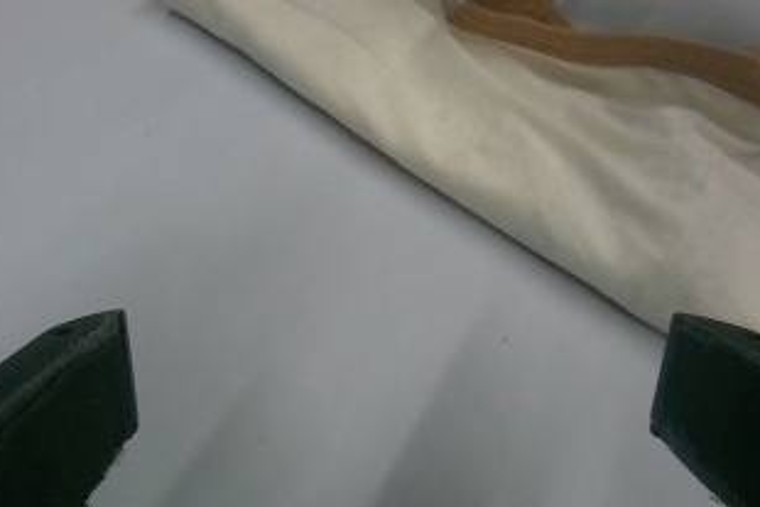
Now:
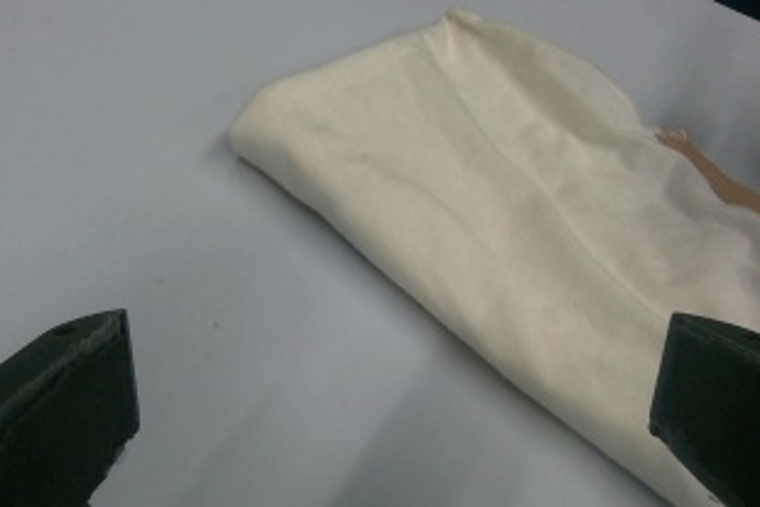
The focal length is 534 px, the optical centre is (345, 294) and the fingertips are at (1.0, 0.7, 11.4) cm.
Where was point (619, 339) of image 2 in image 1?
[501, 125]
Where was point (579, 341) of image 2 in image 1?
[467, 132]
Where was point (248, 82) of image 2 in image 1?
out of view
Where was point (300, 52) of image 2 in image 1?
out of view
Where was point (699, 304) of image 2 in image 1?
[566, 103]
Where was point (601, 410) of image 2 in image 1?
[480, 178]
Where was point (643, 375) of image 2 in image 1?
[521, 151]
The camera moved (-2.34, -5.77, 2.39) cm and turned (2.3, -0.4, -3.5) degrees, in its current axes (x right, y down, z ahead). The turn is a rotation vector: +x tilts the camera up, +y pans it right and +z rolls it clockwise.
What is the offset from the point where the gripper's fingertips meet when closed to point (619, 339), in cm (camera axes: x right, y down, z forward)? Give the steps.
Same point in image 1: (501, 125)
Lens distortion: small
Corrected for the turn = (501, 125) rotated by (-2.3, 0.4, 3.5) degrees = (513, 158)
Parallax in y = 158 - 339 = -181 px
Pixels from centre = 158 - 294 = -136 px
Depth = (focal length · move down - pixels from centre · move ahead) / parallax = (534 · (-5.77) - (-136) · 2.39) / (-181) = (-3081.18 - (-325.04)) / (-181) = -2756.14 / (-181) = 15.2 cm
Right of the camera = (x - centre x) · depth / focal length = (619 - 345) · 15.2 / 534 = 7.8 cm
Down from the camera = (y - centre y) · depth / focal length = (339 - 294) · 15.2 / 534 = 1.3 cm
From the fingertips = (right, down, depth) - fingertips = (7.8, 1.3, 15.2) - (1.0, 0.7, 11.4) = (6.8, 0.6, 3.8) cm
If I closed now, would that point be between the fingertips? no
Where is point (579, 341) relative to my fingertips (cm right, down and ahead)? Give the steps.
Same point in image 1: (467, 132)
Lens distortion: small
Corrected for the turn = (467, 132) rotated by (-2.3, 0.4, 3.5) degrees = (478, 163)
Parallax in y = 163 - 341 = -178 px
Pixels from centre = 163 - 294 = -131 px
Depth = (focal length · move down - pixels from centre · move ahead) / parallax = (534 · (-5.77) - (-131) · 2.39) / (-178) = (-3081.18 - (-313.09)) / (-178) = -2768.09 / (-178) = 15.6 cm
Right of the camera = (x - centre x) · depth / focal length = (579 - 345) · 15.6 / 534 = 6.8 cm
Down from the camera = (y - centre y) · depth / focal length = (341 - 294) · 15.6 / 534 = 1.4 cm
From the fingertips = (right, down, depth) - fingertips = (6.8, 1.4, 15.6) - (1.0, 0.7, 11.4) = (5.8, 0.7, 4.2) cm
If I closed now, would that point be between the fingertips? no
